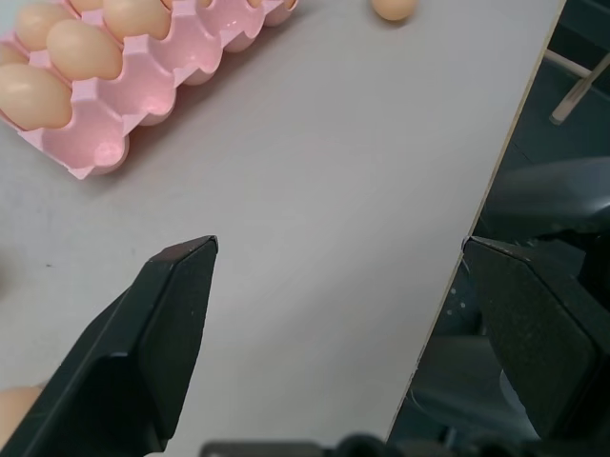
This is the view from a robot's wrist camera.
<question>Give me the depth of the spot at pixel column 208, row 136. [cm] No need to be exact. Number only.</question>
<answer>26</answer>
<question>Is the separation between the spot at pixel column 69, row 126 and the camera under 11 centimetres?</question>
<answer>no</answer>
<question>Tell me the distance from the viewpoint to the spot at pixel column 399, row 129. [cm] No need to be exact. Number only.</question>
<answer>26</answer>
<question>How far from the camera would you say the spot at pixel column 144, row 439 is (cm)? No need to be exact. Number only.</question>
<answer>7</answer>
